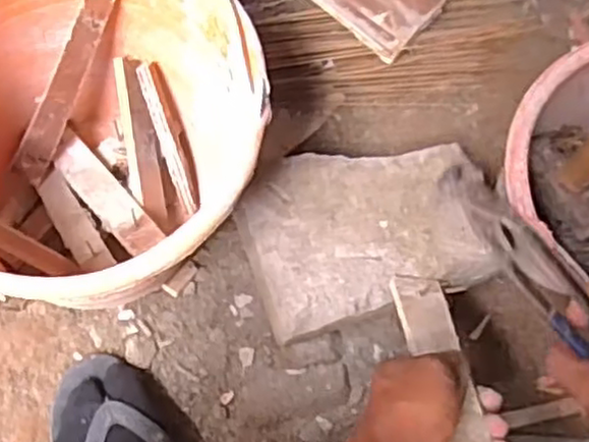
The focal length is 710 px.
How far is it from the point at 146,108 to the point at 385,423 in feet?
1.191

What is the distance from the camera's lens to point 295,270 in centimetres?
65.1

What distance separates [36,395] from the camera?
25.86 inches

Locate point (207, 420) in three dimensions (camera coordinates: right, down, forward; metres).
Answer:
(-0.088, 0.193, 0.698)

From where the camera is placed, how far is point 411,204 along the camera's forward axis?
2.194ft

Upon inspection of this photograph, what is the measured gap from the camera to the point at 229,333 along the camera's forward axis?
72.0cm

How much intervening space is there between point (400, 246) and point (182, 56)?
0.851ft

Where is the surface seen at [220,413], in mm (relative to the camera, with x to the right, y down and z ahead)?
(-76, 188, 702)

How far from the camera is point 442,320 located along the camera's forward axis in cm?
60.5

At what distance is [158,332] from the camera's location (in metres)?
0.698

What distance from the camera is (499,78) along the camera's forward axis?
0.842m

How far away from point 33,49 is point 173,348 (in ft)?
1.068

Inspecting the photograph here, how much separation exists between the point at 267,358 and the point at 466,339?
208 mm

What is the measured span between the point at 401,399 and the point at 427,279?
20.2cm

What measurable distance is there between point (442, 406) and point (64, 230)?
36.9cm

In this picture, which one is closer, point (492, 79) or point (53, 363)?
point (53, 363)

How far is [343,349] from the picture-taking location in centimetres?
74.9

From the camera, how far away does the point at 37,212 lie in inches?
26.60

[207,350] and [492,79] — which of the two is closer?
[207,350]

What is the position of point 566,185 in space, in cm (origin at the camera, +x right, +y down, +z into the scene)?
(23.8, -3.3, 72.8)
